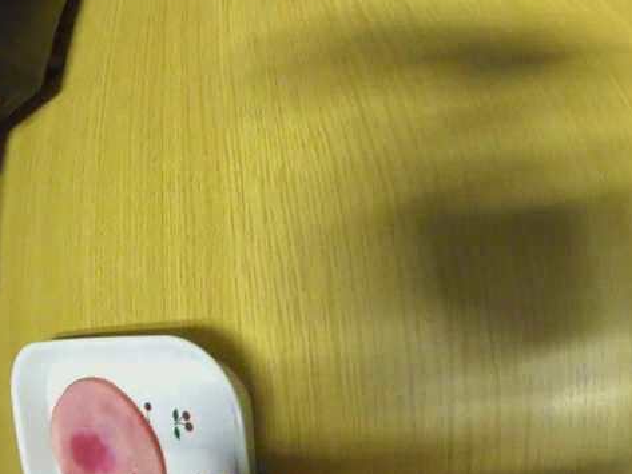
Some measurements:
1. How far is the spot at (469, 325) to the spot at (154, 38)? (in cm) Roughly is fine. Format: JSON
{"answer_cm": 23}
2. Along the viewing direction, how far away is the spot at (376, 319)? (in cm) Roughly is fine. Format: JSON
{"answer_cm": 14}
3. Quick one: depth of the spot at (469, 325)? (in cm) Roughly is fine. Format: JSON
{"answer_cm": 13}
4. Quick check: how far is the spot at (479, 290) from the spot at (416, 445)? (in cm) Roughly is fine. Format: JSON
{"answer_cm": 6}
5. How long would a straight line from the spot at (226, 84) to the spot at (165, 212) be? (in cm) Roughly is fine. Format: JSON
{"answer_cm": 7}
6. Need the closer of the spot at (479, 290) and the spot at (165, 212) to the camera. Format: JSON
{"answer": "spot at (479, 290)"}
